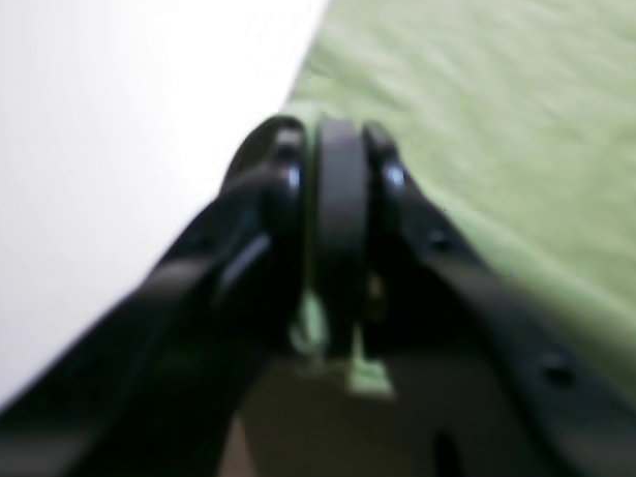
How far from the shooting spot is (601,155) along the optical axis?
0.294 m

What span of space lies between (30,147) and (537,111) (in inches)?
9.81

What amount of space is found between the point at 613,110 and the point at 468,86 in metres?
0.084

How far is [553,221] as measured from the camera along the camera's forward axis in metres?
0.279

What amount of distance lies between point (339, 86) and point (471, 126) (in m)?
0.071

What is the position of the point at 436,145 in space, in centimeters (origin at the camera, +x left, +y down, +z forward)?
(-6.0, -4.7, 27.8)

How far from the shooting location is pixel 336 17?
0.952 ft

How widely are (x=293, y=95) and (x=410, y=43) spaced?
7.3 centimetres

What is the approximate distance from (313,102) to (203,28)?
2.67 inches

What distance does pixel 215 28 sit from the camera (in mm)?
276

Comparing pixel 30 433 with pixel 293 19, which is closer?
pixel 30 433

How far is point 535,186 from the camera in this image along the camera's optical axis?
28.2 centimetres

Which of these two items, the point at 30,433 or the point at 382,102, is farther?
the point at 382,102

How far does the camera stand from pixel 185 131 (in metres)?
0.258

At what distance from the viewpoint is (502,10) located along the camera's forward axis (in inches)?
12.12

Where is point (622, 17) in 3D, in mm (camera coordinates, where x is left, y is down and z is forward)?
(-181, -131, 321)

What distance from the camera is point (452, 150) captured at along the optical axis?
0.279m

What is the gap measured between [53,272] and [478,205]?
0.193 metres

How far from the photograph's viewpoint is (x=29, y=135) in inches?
9.67

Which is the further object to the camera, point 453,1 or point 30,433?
point 453,1

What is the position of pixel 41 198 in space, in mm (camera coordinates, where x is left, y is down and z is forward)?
(117, -17, 239)
